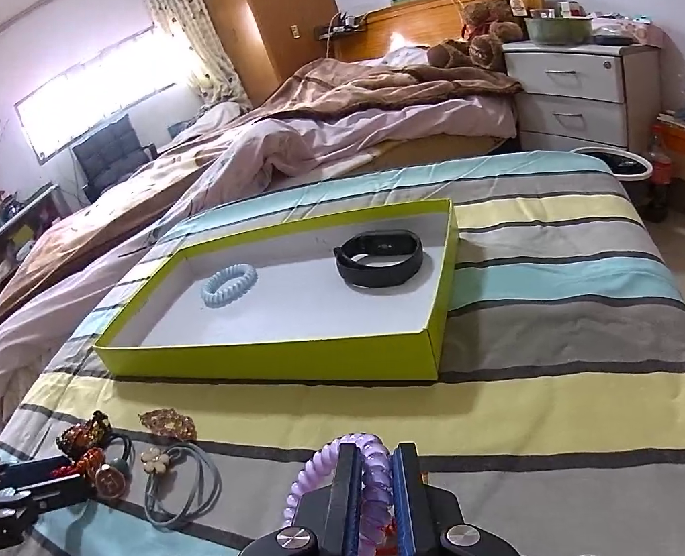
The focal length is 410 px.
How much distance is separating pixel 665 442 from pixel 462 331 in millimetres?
126

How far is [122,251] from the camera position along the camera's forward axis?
0.768 meters

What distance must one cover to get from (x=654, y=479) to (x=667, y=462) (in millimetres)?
11

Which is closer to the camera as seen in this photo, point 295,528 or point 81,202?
point 295,528

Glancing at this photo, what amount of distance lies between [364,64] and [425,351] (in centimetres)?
206.5

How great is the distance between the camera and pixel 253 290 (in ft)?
1.118

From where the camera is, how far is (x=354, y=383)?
220 millimetres

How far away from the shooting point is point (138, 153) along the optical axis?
245.9 centimetres

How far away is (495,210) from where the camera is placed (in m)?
0.329

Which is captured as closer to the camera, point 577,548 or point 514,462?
point 577,548

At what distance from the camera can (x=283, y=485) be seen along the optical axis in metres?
0.178

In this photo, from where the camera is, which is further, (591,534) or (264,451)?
(264,451)

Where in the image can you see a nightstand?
[577,91]

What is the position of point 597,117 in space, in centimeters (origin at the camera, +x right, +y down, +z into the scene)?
(71.2, -50.3, 97.2)

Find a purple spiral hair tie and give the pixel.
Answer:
(369,487)

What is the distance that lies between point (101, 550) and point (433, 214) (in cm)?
32.1

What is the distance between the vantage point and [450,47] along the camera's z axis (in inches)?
50.29

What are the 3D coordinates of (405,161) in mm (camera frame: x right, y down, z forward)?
(165, -320, 1090)

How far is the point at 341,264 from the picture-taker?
0.297m
